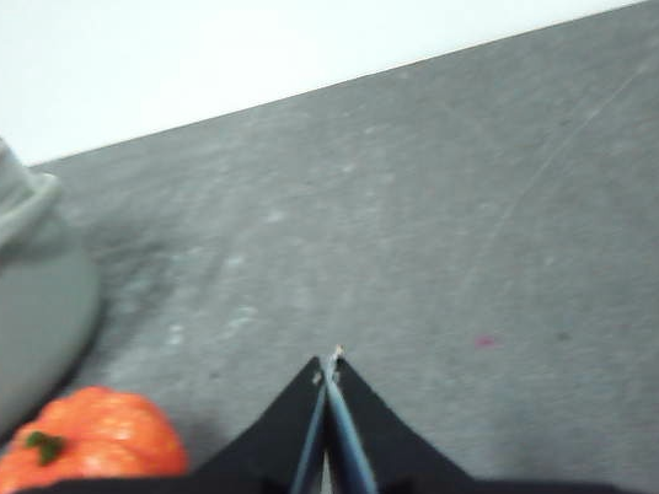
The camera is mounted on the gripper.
Estimate depth: pixel (x=606, y=377). Roughly is fine.
~25 centimetres
Range to pixel (x=187, y=58)? Roughly is fine.
~75 centimetres
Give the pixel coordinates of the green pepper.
green pepper not visible
Along the viewing direction, how far away is the pumpkin? Roughly is fine.
~23 centimetres
